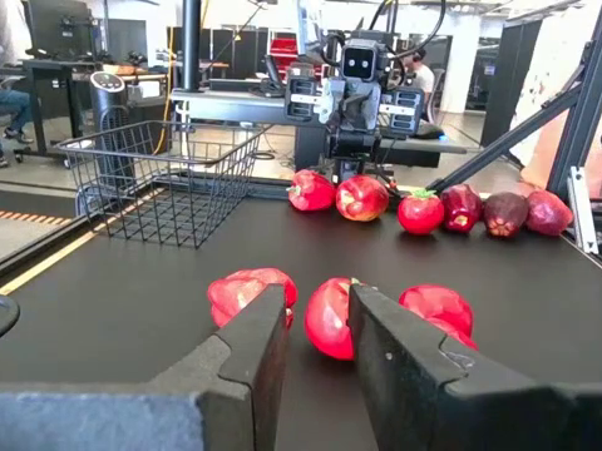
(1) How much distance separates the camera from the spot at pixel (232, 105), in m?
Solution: ~1.083 metres
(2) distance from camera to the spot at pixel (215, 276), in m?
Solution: ~0.476 metres
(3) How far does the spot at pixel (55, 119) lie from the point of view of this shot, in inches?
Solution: ~174.0 inches
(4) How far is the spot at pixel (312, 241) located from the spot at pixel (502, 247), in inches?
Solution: ~11.1 inches
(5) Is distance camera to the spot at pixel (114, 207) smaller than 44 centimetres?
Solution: no
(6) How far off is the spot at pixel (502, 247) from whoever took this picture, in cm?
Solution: ~61.5 centimetres
